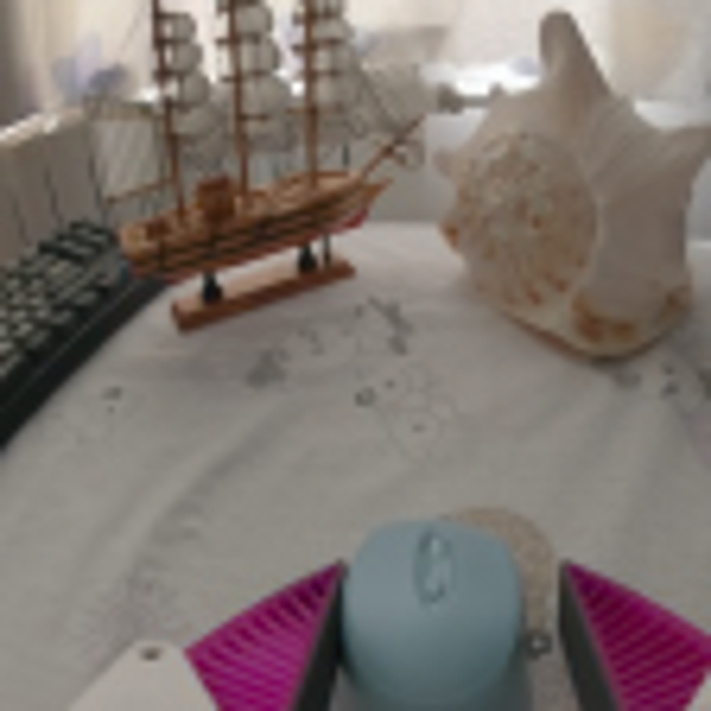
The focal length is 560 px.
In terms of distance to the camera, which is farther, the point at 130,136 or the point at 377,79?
the point at 377,79

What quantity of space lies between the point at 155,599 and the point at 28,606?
0.07 metres

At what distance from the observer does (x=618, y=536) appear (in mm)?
203

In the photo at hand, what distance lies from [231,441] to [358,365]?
84 mm

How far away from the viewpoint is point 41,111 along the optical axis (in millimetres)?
558

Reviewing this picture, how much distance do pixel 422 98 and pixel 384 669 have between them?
0.55 m

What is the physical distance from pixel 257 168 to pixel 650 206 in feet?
0.77

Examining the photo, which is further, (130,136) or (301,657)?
(130,136)

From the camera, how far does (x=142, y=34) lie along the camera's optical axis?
1.769ft

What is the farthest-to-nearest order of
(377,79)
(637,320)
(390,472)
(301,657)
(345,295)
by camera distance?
(377,79) → (345,295) → (637,320) → (390,472) → (301,657)

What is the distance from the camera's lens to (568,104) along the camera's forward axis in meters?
0.29

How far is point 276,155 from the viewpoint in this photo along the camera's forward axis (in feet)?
1.07

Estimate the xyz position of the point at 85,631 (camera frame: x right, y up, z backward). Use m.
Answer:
(-0.115, -0.109, -0.184)

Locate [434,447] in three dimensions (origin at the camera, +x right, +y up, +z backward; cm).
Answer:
(3.6, -4.3, -25.6)

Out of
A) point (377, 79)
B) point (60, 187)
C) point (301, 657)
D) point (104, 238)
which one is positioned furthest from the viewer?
point (60, 187)

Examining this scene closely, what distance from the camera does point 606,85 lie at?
0.919 ft

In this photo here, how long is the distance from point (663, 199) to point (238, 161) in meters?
0.24

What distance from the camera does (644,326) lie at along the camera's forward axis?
0.979ft

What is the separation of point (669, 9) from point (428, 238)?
325 mm

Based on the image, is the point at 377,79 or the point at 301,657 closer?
the point at 301,657

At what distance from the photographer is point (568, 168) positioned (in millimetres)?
284

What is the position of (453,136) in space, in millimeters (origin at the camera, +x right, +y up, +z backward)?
(104, 247, -585)

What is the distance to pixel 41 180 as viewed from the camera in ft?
2.10
